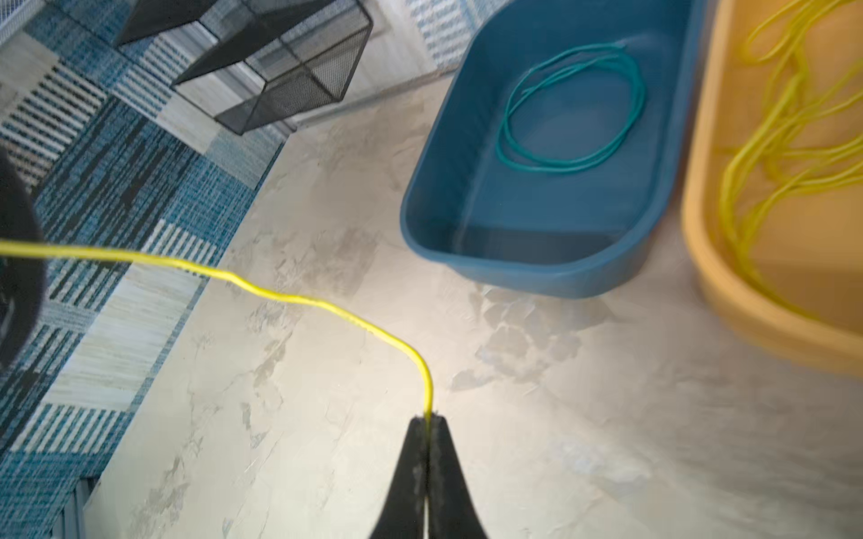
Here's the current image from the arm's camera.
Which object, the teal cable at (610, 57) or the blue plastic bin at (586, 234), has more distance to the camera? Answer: the teal cable
